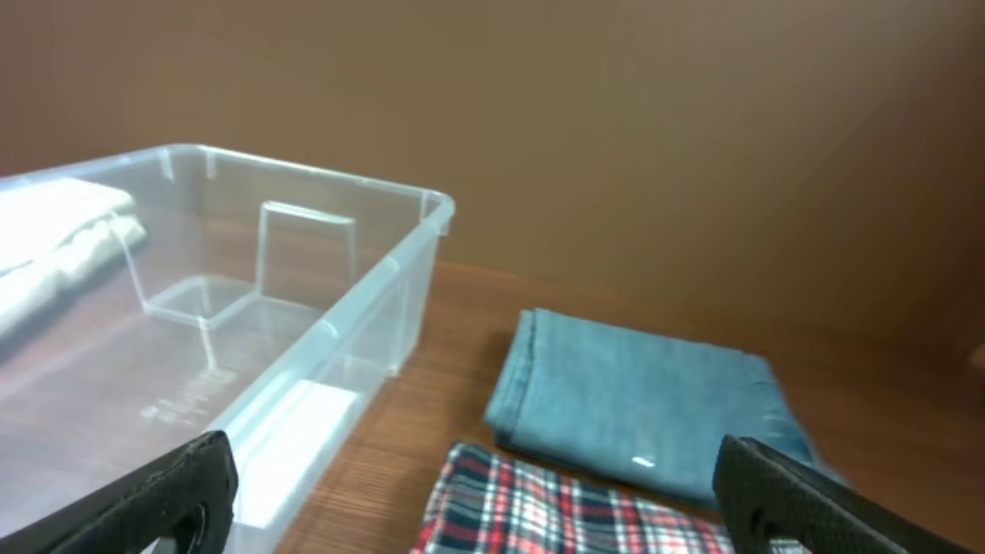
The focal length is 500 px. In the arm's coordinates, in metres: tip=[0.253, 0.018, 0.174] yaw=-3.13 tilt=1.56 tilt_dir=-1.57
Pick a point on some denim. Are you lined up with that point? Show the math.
Denim: pixel (621, 400)
Going straight down, the gripper lands: below the picture
Gap right in the picture ≈ 0.121 m
Gap up in the picture ≈ 0.228 m
Picture right, in the arm's axes = (cos(yaw), sin(yaw)) = (cos(-3.13), sin(-3.13)) = (-1.000, -0.012)
Picture up, in the arm's axes = (-sin(yaw), cos(yaw)) = (0.012, -1.000)
Move = gap right * picture right + gap up * picture up = 0.121 * (-1.000, -0.012) + 0.228 * (0.012, -1.000) = (-0.118, -0.229) m
Goal = tip + move = (0.253, 0.018) + (-0.118, -0.229) = (0.135, -0.211) m
Distance to move = sqrt((-0.118)^2 + (-0.229)^2) = 0.258 m
Lined up (within 0.02 m)? 0.258 >= 0.02, so no
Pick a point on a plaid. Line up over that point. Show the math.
Plaid: pixel (508, 507)
Going straight down, the gripper lands: below the picture
Gap right in the picture ≈ 0.031 m
Gap up in the picture ≈ 0.119 m
Picture right, in the arm's axes = (cos(yaw), sin(yaw)) = (cos(-3.13), sin(-3.13)) = (-1.000, -0.012)
Picture up, in the arm's axes = (-sin(yaw), cos(yaw)) = (0.012, -1.000)
Move = gap right * picture right + gap up * picture up = 0.031 * (-1.000, -0.012) + 0.119 * (0.012, -1.000) = (-0.030, -0.119) m
Goal = tip + move = (0.253, 0.018) + (-0.030, -0.119) = (0.223, -0.101) m
Distance to move = sqrt((-0.030)^2 + (-0.119)^2) = 0.123 m
Lined up before moving (within 0.02 m)? 0.123 >= 0.02, so no
